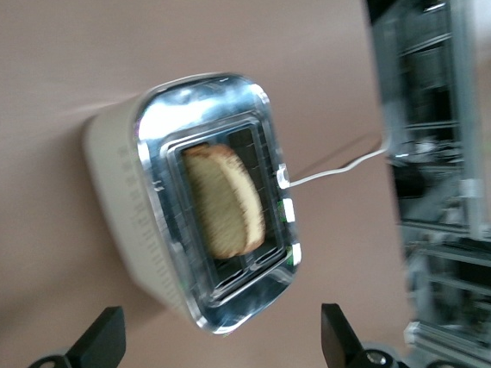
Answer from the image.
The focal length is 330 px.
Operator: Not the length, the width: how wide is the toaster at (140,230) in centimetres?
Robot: Maybe 23.0 cm.
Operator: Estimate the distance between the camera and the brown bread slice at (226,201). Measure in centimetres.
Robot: I'd say 29.3 cm.
